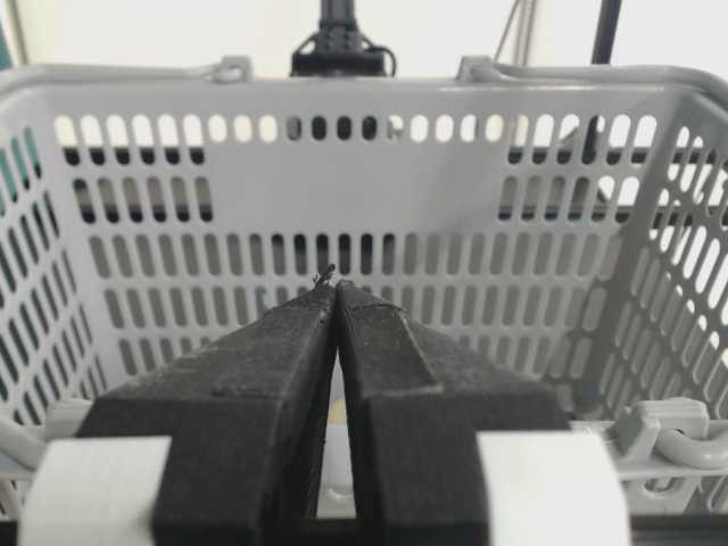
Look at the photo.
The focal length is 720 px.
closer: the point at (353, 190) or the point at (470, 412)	the point at (470, 412)
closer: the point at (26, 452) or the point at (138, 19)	the point at (26, 452)
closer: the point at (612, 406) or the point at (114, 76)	the point at (114, 76)
